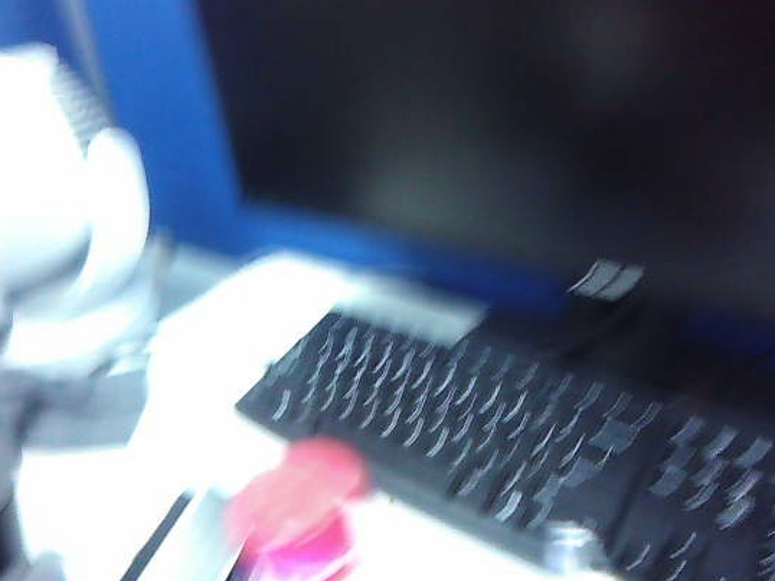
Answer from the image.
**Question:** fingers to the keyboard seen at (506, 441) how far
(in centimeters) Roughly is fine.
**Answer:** 36 centimetres.

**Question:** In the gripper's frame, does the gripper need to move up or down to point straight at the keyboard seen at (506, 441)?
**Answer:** Down.

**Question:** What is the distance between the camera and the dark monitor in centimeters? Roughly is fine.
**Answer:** 36 centimetres.

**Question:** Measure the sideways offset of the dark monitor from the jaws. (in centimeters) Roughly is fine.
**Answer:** Right 10 centimetres.

